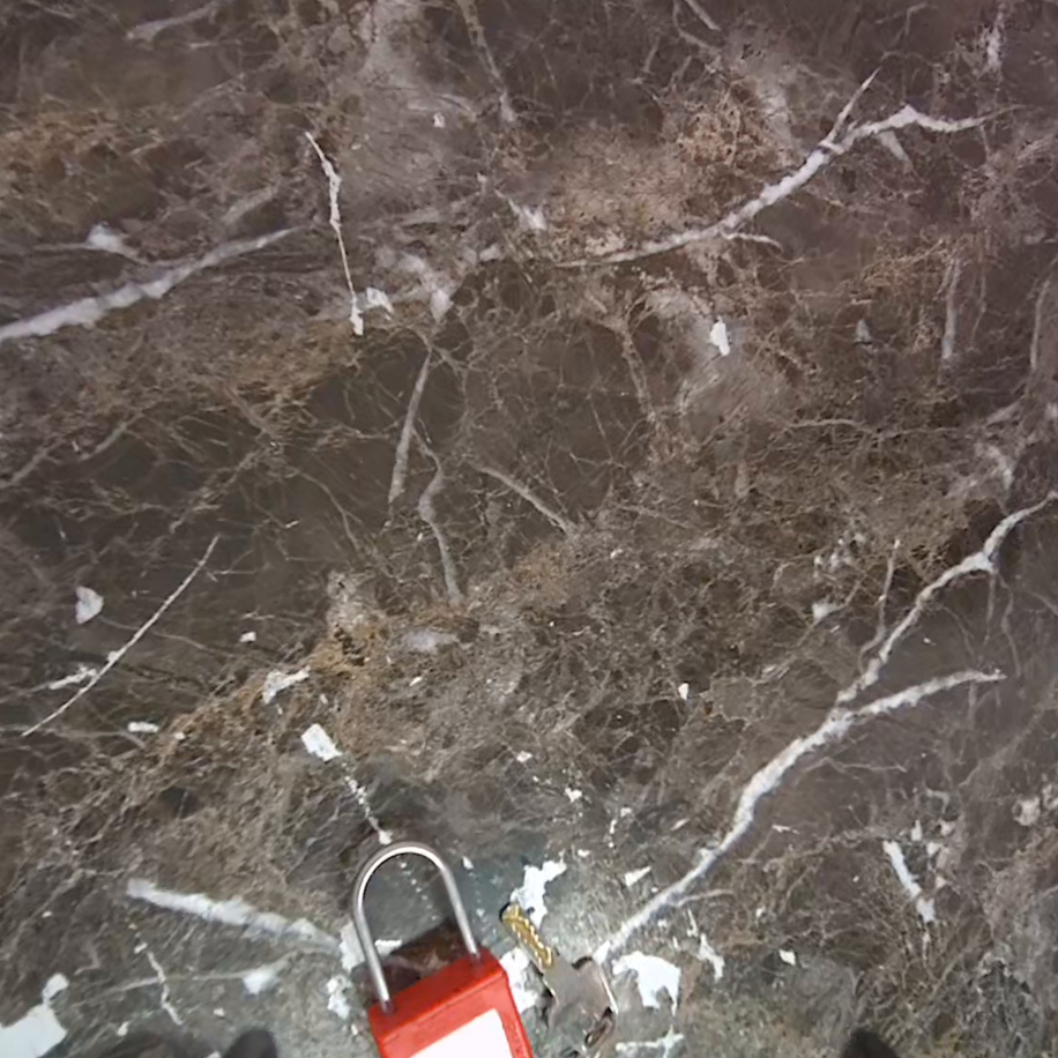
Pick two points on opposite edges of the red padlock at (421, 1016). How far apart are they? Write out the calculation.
Physical span ≈ 3.8 cm
Edge pixels: (372, 1034), (508, 986)
Apparent span = √((508 - 372)² + (1034 - 986)²) = 144 px
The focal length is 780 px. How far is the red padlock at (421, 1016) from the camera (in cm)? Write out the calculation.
Depth = focal length · physical span / apparent span = 780 · 3.8 / 144 = 20.6 cm
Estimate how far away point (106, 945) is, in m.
0.20
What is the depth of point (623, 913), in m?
0.26
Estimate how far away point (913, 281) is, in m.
0.32
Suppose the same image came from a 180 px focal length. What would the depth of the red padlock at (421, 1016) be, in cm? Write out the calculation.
Depth = focal length · physical span / apparent span = 180 · 3.8 / 144 = 4.8 cm
